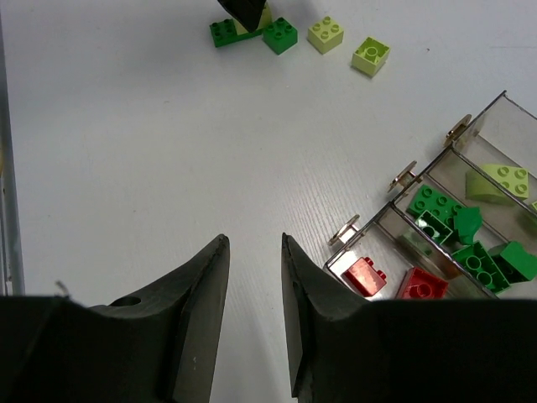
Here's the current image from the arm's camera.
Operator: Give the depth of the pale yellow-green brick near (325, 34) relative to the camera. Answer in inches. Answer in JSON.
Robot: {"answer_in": 15.7}
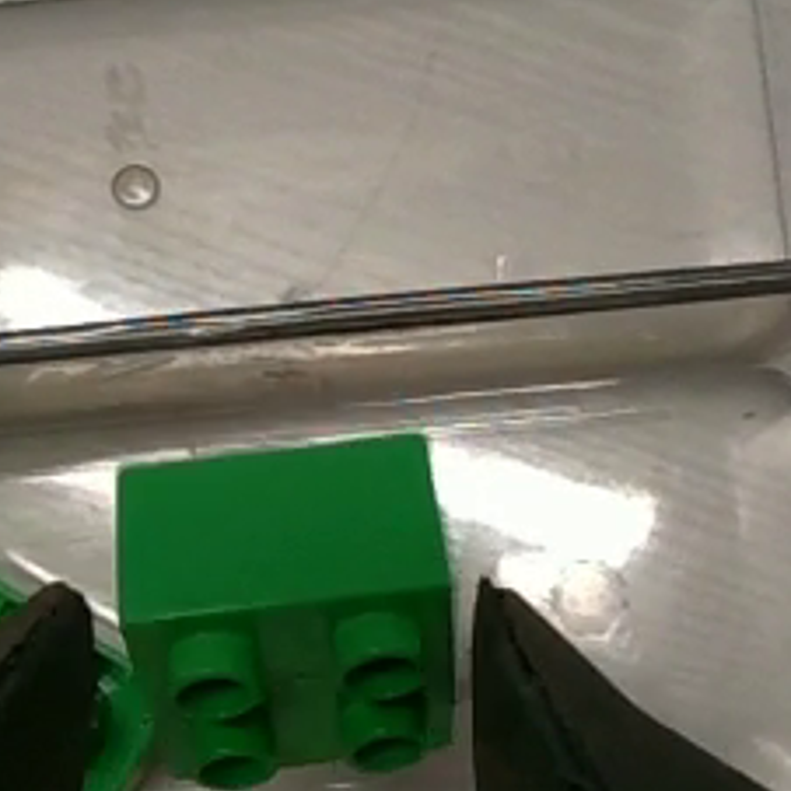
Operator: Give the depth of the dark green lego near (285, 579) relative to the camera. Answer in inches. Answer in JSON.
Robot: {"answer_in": 5.8}
